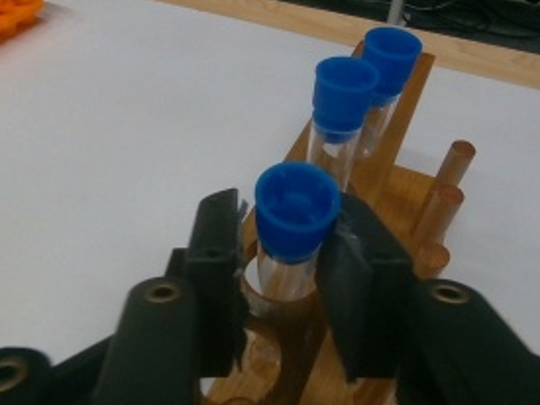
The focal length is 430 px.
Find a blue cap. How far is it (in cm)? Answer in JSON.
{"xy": [297, 189], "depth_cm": 8.6}
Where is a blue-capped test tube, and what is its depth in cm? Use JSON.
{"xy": [346, 73], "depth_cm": 10.8}
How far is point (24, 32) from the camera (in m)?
0.399
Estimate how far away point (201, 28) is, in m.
0.393
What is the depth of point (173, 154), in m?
0.280
